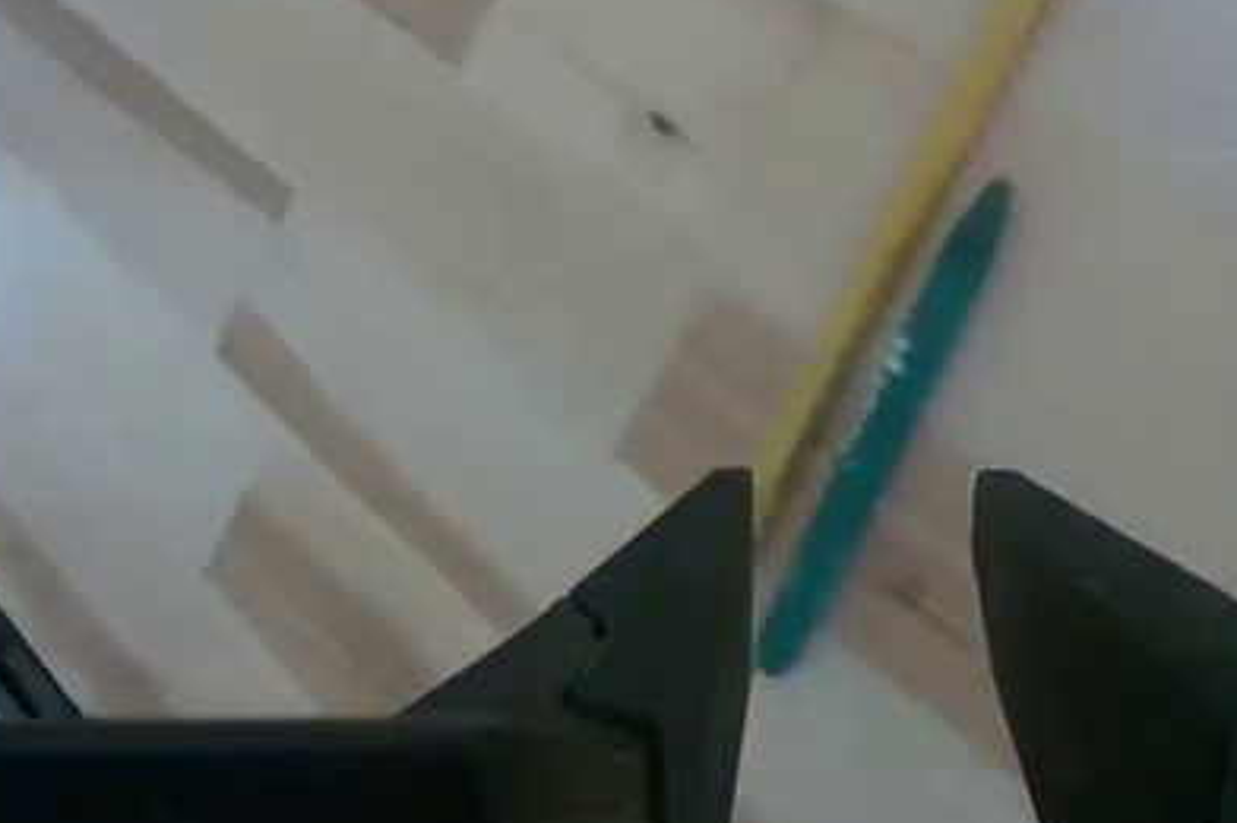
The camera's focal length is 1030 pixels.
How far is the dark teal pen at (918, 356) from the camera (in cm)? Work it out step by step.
Physical span ≈ 9.1 cm
Endpoints: (769, 673), (1001, 181)
Span in the image = √((1001 - 769)² + (673 - 181)²) = 544 px
Depth = focal length · physical span / span in the image = 1030 · 9.1 / 544 = 17.2 cm
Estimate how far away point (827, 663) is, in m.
0.175
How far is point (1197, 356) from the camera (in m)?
0.154
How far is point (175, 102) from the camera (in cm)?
24.8
